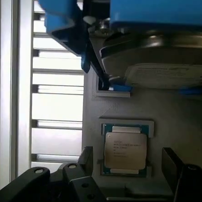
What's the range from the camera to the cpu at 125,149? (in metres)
~0.180 m
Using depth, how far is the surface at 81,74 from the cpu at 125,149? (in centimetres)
~9.4 cm
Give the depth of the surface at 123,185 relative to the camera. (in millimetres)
~196 mm
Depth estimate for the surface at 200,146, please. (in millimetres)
~186 mm
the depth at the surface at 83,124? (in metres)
~0.196 m
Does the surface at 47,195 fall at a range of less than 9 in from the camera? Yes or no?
yes
